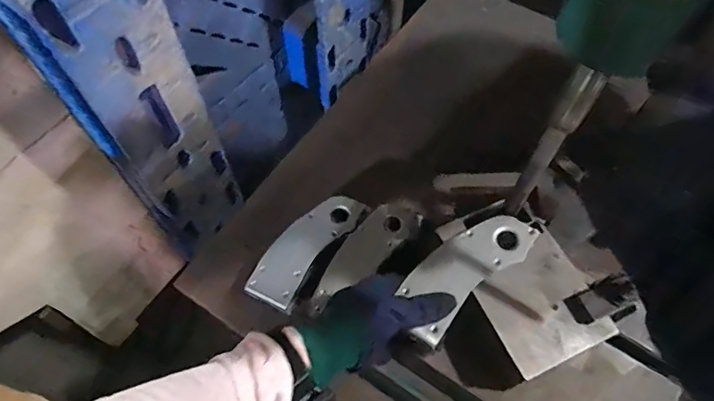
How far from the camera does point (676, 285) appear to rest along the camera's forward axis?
0.748 feet

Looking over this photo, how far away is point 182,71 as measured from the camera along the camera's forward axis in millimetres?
694

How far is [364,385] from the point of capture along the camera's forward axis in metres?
0.61

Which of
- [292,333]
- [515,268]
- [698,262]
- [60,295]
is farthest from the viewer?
[60,295]

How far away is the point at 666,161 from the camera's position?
0.23m

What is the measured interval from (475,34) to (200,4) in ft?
1.48

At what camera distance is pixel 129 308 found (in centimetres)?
120.2

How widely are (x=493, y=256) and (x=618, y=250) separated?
0.904 ft

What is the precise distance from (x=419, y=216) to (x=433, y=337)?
0.660 feet

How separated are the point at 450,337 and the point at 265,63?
27.88 inches

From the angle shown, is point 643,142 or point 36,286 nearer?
point 643,142

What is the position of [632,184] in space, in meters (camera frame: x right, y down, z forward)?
(0.136, -0.008, 0.244)

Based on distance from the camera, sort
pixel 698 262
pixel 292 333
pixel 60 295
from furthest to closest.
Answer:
pixel 60 295 → pixel 292 333 → pixel 698 262

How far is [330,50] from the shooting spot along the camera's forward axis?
97.8cm

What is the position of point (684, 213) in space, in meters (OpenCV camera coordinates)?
(0.152, 0.006, 0.229)

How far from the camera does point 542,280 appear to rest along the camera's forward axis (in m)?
0.53

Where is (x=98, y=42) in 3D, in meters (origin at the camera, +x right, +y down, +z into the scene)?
(-0.293, -0.179, 0.561)

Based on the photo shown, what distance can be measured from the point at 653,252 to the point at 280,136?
1053mm

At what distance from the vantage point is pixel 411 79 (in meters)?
0.83

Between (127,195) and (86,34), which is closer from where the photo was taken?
(86,34)

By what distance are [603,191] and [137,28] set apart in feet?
1.80

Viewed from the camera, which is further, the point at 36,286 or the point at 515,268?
the point at 36,286

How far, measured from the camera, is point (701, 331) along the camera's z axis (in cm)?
21.5
